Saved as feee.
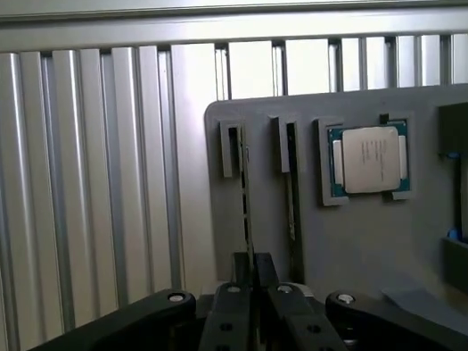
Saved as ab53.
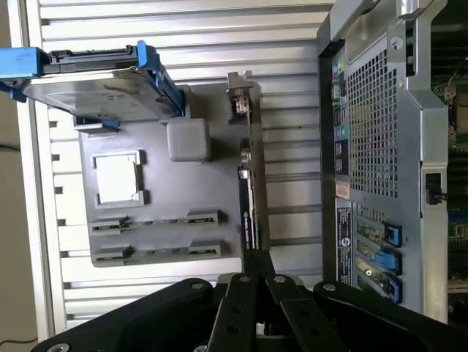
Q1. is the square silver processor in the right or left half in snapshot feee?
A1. right

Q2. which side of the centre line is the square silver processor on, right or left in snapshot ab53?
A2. left

